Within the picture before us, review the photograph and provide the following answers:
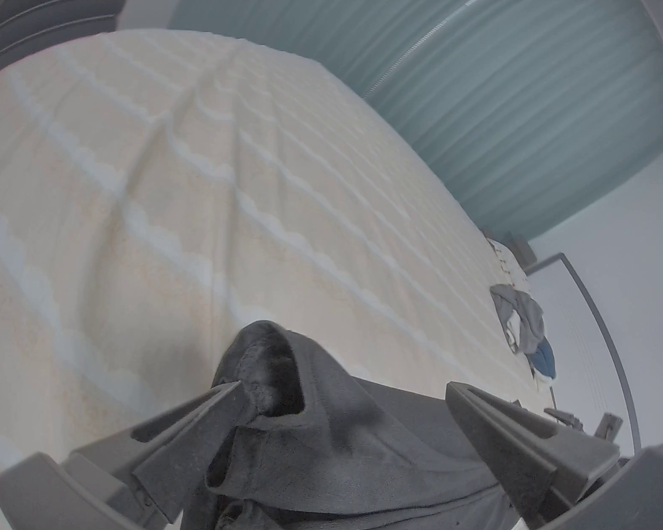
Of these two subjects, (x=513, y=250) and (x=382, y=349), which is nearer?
(x=382, y=349)

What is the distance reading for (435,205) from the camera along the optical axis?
62.3 cm

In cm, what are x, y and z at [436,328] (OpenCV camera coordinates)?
(13.9, 8.3, 26.4)

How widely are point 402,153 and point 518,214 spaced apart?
1.35m

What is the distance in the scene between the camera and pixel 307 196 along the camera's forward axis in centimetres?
22.7

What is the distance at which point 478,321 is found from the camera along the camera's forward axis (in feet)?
1.30

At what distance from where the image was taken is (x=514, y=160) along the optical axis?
1.12 meters

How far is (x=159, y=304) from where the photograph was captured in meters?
0.10

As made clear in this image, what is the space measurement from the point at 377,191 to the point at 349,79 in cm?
121.6

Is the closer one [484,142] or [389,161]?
[389,161]

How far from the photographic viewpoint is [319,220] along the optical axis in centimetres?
21.9

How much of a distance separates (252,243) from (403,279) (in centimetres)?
18.7

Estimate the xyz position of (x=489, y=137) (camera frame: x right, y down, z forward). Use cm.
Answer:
(98.7, -83.2, 108.7)

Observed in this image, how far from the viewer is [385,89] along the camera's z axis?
1078 mm

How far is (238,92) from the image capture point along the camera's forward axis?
253mm

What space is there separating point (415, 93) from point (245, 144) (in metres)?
1.36

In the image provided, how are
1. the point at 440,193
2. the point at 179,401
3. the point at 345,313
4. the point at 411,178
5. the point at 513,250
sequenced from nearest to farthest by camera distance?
the point at 179,401
the point at 345,313
the point at 411,178
the point at 440,193
the point at 513,250

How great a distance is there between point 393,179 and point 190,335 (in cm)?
47.4

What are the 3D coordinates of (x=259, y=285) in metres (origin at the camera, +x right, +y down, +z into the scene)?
(-0.049, 0.013, 0.144)

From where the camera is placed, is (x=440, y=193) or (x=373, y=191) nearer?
(x=373, y=191)

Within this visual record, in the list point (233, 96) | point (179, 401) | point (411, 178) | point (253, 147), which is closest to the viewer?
point (179, 401)

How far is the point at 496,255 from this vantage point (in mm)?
1203

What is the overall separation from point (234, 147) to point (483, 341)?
0.51 m
